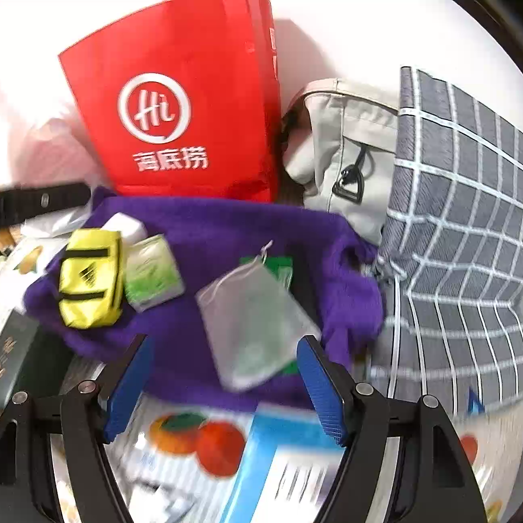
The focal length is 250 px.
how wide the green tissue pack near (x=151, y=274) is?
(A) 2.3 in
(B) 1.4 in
A

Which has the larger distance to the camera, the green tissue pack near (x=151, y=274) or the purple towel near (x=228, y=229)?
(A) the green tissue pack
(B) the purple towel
B

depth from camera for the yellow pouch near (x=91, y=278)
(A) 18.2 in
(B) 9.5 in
B

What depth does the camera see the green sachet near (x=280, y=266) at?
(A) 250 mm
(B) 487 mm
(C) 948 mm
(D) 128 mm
A

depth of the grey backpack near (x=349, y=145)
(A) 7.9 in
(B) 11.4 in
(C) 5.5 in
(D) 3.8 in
A

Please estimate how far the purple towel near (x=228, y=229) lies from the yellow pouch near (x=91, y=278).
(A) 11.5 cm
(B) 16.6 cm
B

